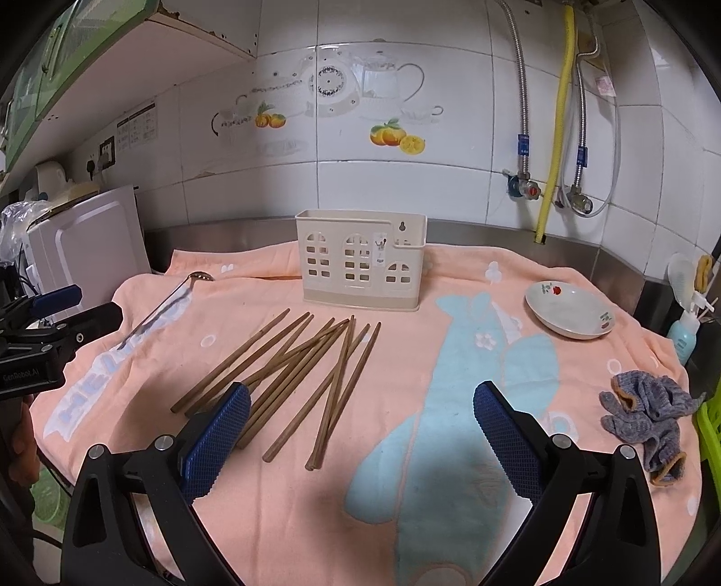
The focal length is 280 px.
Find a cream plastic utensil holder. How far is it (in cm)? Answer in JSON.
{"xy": [359, 259], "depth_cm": 40.2}
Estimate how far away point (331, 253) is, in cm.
40.6
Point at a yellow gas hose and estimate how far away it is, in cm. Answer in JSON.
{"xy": [541, 218], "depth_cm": 45.3}
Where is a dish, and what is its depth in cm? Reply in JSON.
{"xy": [569, 310], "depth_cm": 40.8}
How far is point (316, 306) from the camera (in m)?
0.446
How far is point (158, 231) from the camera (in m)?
0.542
